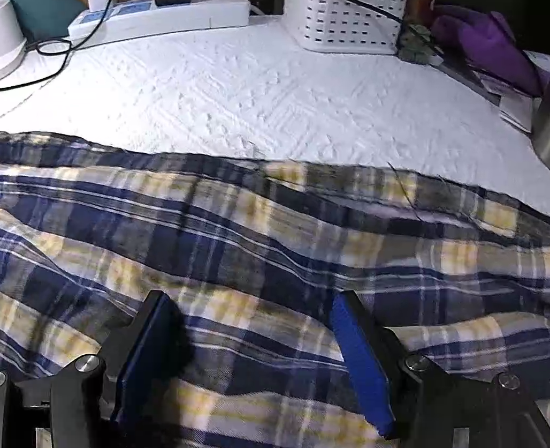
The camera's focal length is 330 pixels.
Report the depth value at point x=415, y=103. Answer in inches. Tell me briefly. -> The range from the camera to point x=415, y=103 is 8.7 in.
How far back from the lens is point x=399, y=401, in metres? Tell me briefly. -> The z-distance from the camera to point x=399, y=401 is 0.066 m.
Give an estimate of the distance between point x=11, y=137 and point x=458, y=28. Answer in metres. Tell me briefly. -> Point x=458, y=28 lies at a distance from point x=11, y=137 of about 0.392 m.
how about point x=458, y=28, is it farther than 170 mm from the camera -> Yes
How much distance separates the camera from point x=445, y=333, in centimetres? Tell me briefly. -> From the lens, point x=445, y=333 is about 10.3 cm away.
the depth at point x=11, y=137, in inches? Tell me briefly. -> In camera coordinates, point x=11, y=137 has a depth of 5.7 in.
